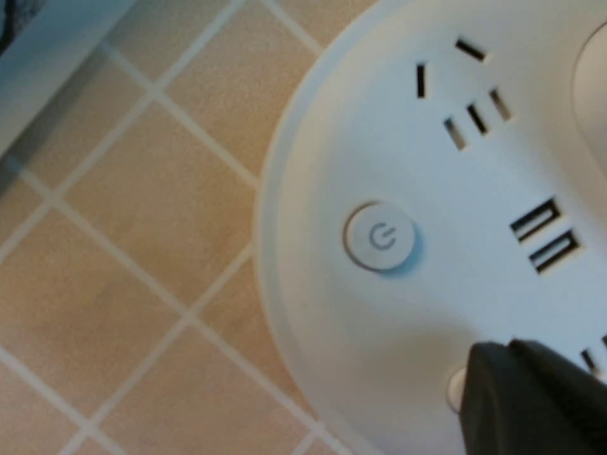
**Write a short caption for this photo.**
Round white device on tan tiles

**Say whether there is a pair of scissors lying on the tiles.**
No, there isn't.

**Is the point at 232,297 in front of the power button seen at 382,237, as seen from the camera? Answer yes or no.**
No

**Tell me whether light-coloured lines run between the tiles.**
Yes, they do.

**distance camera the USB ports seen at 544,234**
Approximately 13.6 centimetres

